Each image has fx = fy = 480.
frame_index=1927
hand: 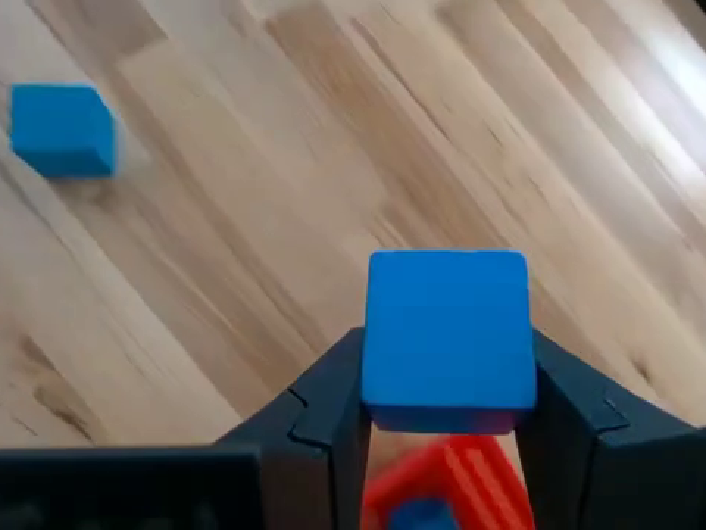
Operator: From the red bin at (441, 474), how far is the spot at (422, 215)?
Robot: 13.0 cm
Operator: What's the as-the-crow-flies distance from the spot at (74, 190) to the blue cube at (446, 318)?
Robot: 21.1 cm
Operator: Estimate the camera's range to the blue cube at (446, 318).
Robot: 8.3 cm
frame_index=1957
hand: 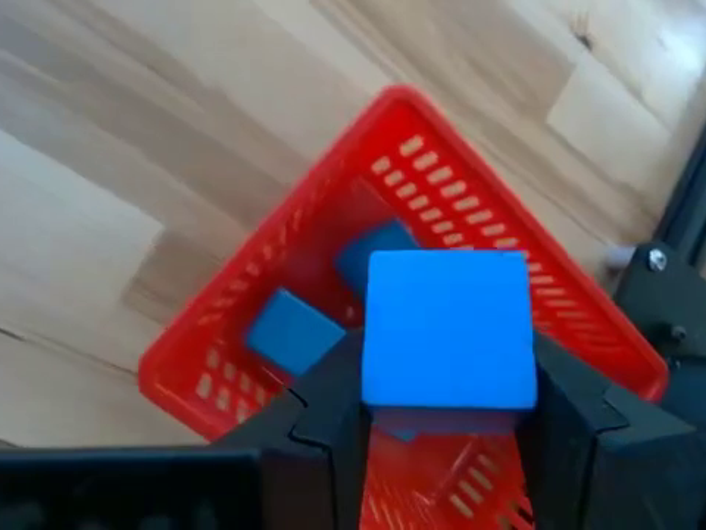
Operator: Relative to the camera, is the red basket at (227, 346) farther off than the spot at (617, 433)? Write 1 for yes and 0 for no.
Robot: 1
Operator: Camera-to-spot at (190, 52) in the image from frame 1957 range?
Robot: 18.0 cm
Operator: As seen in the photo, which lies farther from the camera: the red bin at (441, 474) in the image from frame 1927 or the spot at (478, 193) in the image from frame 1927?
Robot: the spot at (478, 193) in the image from frame 1927
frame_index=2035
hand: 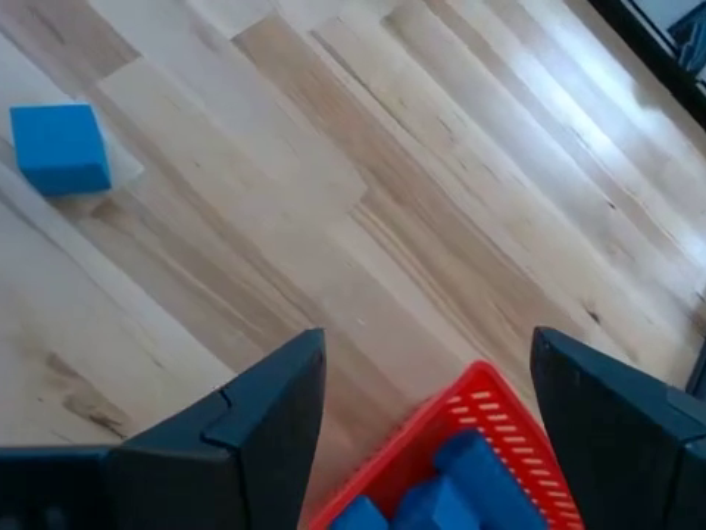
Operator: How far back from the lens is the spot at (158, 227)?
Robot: 24.6 cm
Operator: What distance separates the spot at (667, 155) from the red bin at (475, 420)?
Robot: 29.5 cm
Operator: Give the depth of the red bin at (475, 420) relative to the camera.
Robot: 24.6 cm
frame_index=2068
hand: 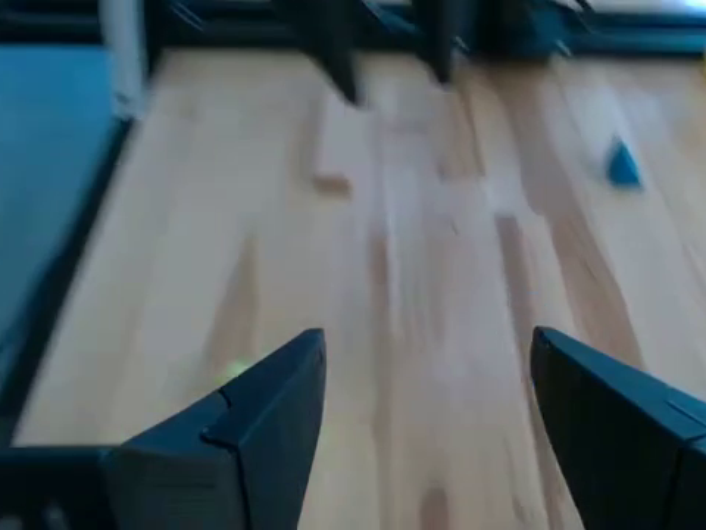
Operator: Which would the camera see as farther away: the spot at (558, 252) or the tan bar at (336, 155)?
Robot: the tan bar at (336, 155)
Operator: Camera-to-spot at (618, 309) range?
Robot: 33.7 cm
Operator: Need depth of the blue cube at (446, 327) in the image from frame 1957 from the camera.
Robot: 8.0 cm
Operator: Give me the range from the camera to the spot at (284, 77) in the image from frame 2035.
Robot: 28.8 cm
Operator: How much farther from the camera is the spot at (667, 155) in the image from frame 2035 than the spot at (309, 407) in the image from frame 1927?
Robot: 30.9 cm
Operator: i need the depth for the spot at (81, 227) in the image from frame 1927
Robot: 22.7 cm
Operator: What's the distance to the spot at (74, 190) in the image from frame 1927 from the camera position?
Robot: 23.0 cm
